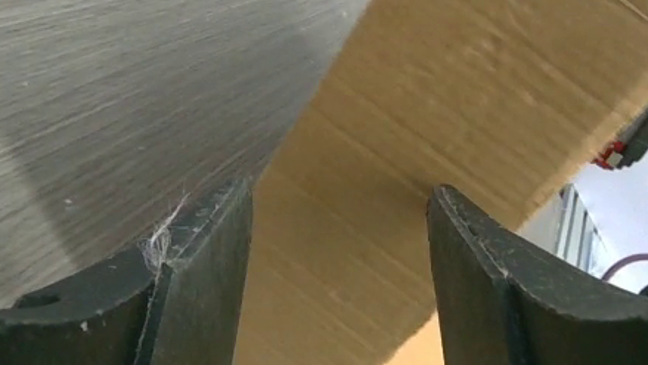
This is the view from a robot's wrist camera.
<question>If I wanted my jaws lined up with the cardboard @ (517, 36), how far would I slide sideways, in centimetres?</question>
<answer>Right: 4.2 centimetres</answer>
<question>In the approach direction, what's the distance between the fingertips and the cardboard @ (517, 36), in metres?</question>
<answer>0.017 metres</answer>
